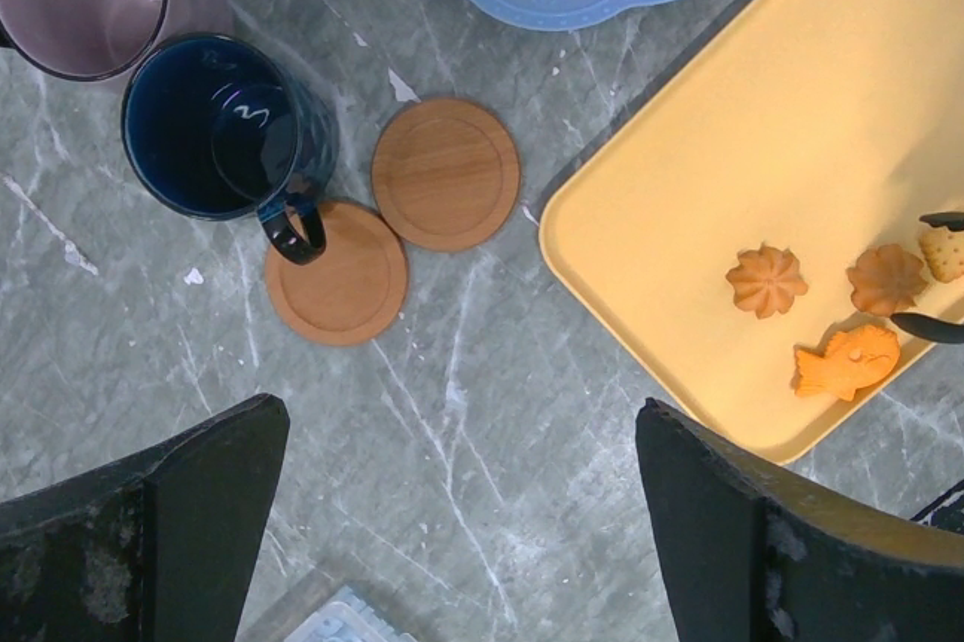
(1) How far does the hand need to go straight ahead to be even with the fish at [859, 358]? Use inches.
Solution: I'd say 5.8 in.
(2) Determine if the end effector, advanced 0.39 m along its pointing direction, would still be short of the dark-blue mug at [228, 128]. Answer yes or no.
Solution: no
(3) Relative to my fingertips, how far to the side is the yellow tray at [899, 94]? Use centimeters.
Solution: From here, 24.3 cm to the right.
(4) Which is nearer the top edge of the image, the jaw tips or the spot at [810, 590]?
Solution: The jaw tips are nearer the top of the image than the spot at [810, 590].
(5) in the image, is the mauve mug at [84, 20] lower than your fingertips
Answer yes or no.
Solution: No.
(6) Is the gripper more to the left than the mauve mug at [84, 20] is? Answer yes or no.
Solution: no
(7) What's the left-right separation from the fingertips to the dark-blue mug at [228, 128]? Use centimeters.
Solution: Best guess: 15.1 cm to the left.
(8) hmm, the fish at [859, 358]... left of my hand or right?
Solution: Right for the fish at [859, 358].
